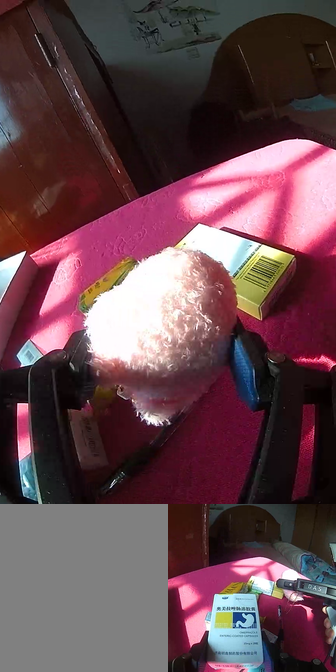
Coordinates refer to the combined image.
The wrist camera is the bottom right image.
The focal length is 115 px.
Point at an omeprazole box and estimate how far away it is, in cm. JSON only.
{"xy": [236, 628], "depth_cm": 10.7}
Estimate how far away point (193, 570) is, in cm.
43.6
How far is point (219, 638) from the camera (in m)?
0.100
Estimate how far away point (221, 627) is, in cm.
10.7
